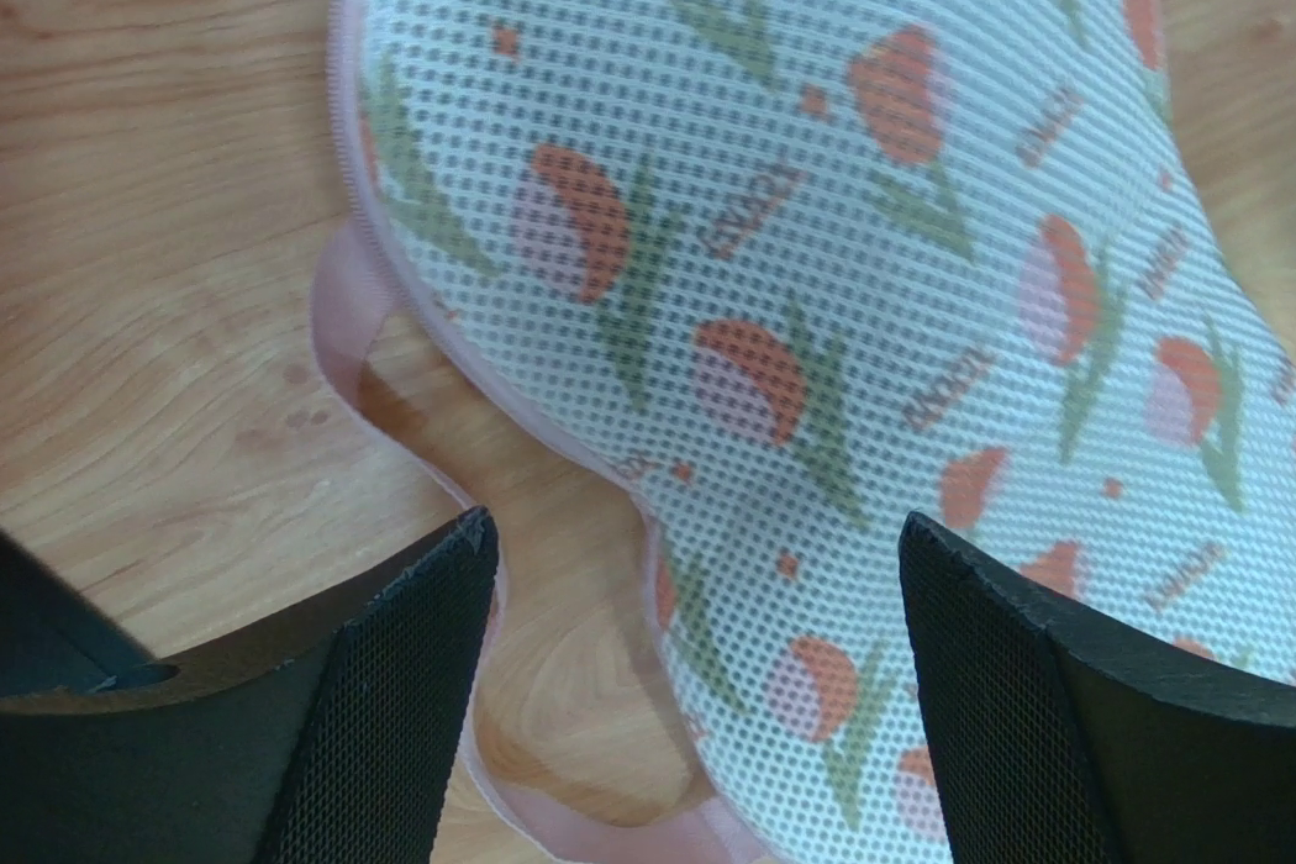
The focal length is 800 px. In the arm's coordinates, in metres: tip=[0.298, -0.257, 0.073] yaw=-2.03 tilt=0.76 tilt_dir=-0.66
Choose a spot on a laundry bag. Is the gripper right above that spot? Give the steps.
Laundry bag: at (863, 290)
Where the gripper would land: (669, 492)
Error right in the picture ~ 0.041 m
Error up in the picture ~ 0.046 m
Picture right, in the arm's axes = (cos(yaw), sin(yaw)) = (cos(-2.03), sin(-2.03)) = (-0.443, -0.896)
Picture up, in the arm's axes = (-sin(yaw), cos(yaw)) = (0.896, -0.443)
Move = error right * picture right + error up * picture up = 0.041 * (-0.443, -0.896) + 0.046 * (0.896, -0.443) = (0.023, -0.057) m
New position = tip + move = (0.298, -0.257) + (0.023, -0.057) = (0.321, -0.314) m
Distance to move = sqrt(0.023**2 + (-0.057)**2) = 0.061 m
Lined up (within 0.02 m)? 0.061 >= 0.02, so no
